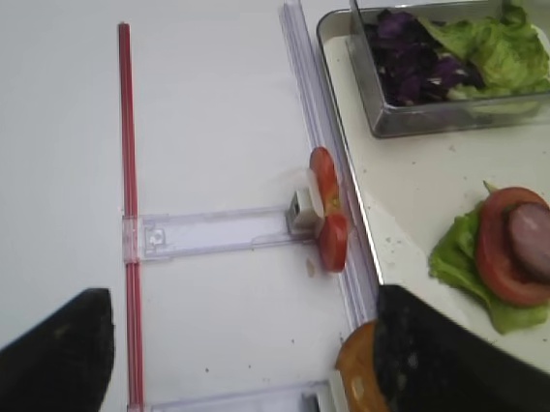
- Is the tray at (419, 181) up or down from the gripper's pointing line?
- In the tool frame, pointing straight at the tray at (419, 181) requires the gripper to move down.
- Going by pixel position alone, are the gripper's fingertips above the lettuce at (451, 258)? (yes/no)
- No.
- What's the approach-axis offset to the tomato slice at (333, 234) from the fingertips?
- Approx. 19.6 cm.
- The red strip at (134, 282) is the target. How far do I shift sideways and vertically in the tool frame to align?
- The in-plane displacement from the gripper axis to the red strip at (134, 282) amounts to 8.1 cm to the left and 11.5 cm down.
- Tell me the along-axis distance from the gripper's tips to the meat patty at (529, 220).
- Close to 21.9 cm.
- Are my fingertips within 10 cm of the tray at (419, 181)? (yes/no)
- no
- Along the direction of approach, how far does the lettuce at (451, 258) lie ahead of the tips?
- 22.2 cm or so.
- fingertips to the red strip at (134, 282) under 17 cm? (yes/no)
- no
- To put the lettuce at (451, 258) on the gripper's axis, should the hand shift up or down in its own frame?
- To aim directly at the lettuce at (451, 258), the end effector must shift, in its own frame, down.
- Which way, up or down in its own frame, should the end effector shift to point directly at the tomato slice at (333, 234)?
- It's down in the gripper's frame.
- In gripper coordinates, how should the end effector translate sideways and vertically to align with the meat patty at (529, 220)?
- Move 21.3 cm to the right and 6.5 cm down.
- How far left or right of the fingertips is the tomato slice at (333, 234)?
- About 6.5 cm to the right.
